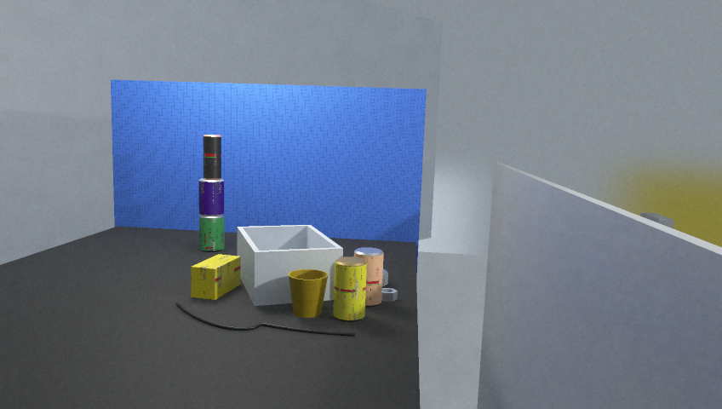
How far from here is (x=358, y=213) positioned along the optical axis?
1928 millimetres

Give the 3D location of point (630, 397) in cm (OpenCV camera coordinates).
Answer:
(33.4, 23.9, 67.8)

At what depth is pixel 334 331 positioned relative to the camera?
1.04 m

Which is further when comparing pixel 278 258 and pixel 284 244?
pixel 284 244

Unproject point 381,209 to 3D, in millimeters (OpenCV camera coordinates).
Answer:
(73, 16, 1918)

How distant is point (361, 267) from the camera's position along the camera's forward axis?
1104 millimetres

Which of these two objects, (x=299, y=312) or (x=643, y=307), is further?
(x=299, y=312)

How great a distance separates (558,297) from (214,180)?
1.05 m

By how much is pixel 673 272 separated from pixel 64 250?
1.59 metres

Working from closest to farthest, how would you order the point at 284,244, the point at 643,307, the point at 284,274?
1. the point at 643,307
2. the point at 284,274
3. the point at 284,244

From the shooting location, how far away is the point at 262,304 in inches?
47.16

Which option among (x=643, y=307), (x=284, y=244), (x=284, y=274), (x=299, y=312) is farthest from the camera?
(x=284, y=244)

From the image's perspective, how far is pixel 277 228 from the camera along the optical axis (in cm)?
148.0

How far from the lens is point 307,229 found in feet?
4.92

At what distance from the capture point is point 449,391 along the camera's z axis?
2.73m

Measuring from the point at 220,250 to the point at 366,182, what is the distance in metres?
0.55

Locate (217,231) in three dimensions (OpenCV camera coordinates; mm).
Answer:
(-436, 82, 1663)

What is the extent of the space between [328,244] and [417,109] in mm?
740

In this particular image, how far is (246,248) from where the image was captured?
1293 mm

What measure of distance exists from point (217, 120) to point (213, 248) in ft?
1.67

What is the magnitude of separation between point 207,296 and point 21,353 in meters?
0.38

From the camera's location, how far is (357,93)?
1871 mm
